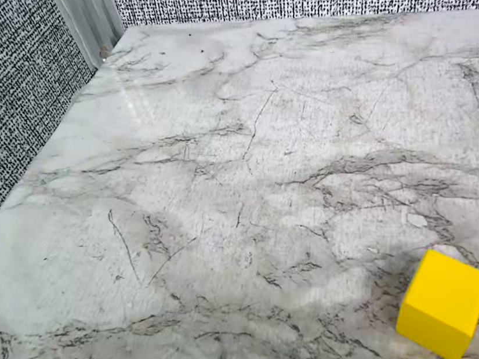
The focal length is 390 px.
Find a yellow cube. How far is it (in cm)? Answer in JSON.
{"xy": [447, 291], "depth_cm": 16.5}
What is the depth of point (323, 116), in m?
0.286
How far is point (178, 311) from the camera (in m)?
0.207
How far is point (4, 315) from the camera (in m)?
0.218
